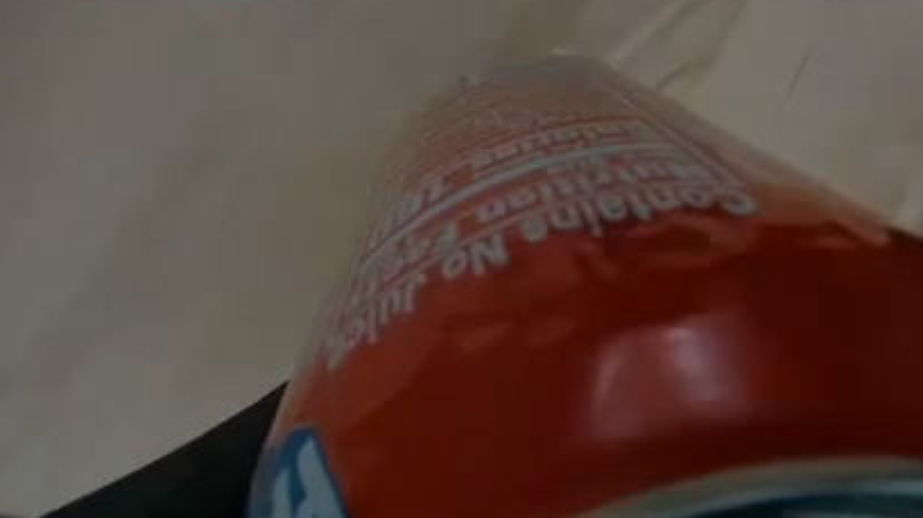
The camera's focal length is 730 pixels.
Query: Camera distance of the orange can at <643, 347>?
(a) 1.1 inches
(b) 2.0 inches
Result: b
